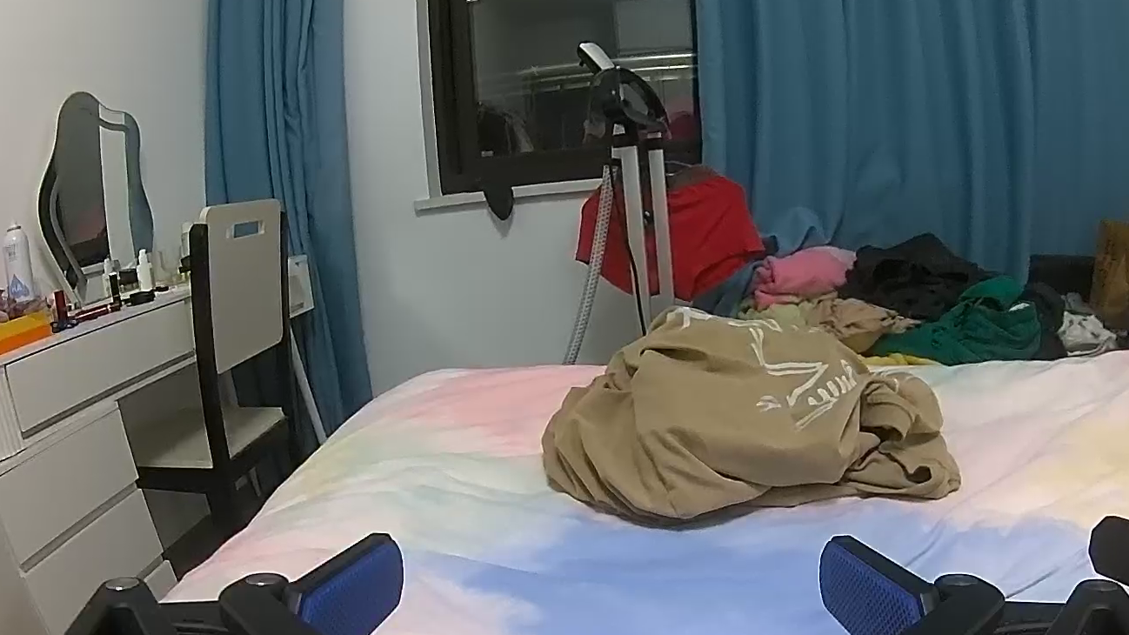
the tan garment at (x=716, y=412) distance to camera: 0.47m
